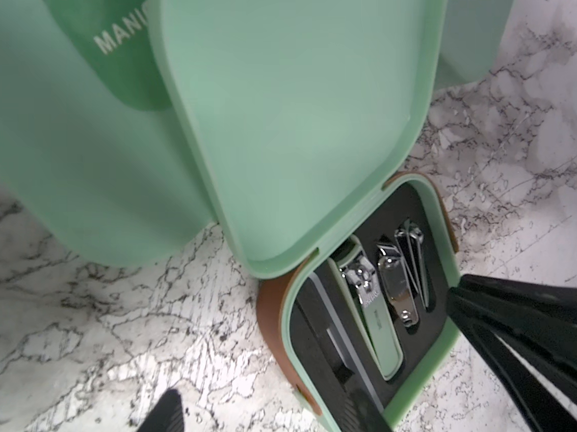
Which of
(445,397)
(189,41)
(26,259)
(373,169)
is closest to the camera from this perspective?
(189,41)

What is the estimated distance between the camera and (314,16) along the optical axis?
8.8 cm

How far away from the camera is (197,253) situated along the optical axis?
127 millimetres

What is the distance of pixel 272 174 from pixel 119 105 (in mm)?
46

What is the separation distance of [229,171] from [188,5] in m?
0.038

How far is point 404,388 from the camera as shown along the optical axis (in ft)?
0.615

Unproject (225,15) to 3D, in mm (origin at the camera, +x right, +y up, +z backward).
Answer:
(-13, 39, -69)

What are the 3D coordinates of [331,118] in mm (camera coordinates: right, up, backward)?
(13, 30, -113)

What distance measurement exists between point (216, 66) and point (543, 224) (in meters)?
0.308

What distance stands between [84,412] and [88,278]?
0.044 metres

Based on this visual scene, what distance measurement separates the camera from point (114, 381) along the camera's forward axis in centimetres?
11.5

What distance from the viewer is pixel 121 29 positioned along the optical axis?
8.0 centimetres

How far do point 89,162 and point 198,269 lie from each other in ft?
0.194

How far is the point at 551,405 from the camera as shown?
0.129m

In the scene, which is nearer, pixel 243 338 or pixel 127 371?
pixel 127 371

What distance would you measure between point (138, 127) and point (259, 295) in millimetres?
82

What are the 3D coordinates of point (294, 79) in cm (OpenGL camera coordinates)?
(0.1, 3.5, -9.3)

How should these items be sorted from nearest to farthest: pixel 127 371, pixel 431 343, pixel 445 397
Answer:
1. pixel 127 371
2. pixel 431 343
3. pixel 445 397

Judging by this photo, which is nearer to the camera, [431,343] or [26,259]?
[26,259]

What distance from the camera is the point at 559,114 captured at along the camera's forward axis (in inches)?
11.23

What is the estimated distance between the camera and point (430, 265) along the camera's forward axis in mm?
190

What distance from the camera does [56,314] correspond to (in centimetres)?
10.2

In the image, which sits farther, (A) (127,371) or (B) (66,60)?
(A) (127,371)
